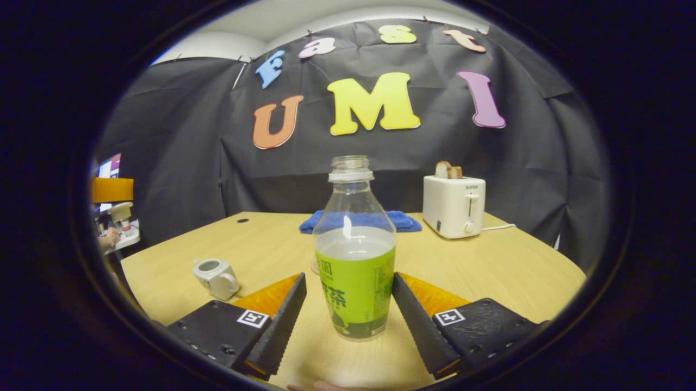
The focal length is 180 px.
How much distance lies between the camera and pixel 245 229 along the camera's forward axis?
0.543 meters

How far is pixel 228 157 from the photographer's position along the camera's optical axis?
96.1cm

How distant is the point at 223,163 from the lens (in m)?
0.965

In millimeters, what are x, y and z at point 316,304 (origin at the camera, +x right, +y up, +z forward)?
(-46, -167, 201)

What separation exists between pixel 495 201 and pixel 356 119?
672 mm

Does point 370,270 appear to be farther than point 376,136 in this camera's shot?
No

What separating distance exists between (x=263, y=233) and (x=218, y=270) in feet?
1.075

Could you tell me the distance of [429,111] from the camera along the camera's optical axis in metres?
0.530

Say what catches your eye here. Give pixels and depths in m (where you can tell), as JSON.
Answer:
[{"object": "small white teapot", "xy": [215, 278], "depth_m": 0.170}, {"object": "clear water bottle", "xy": [354, 255]}, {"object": "white toaster", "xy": [454, 206], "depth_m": 0.363}, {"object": "white lid", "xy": [120, 210]}]

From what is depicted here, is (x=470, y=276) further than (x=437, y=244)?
No

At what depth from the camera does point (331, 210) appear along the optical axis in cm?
12.3

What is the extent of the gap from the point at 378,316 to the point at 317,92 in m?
0.923

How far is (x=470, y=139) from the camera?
49.2cm

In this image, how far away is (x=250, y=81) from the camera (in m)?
0.841

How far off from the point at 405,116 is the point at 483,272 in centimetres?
61.9

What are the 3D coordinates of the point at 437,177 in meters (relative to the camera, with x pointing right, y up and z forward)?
(0.255, 0.072, 0.460)

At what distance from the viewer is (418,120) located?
1.824 ft

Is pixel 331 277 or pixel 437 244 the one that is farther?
pixel 437 244
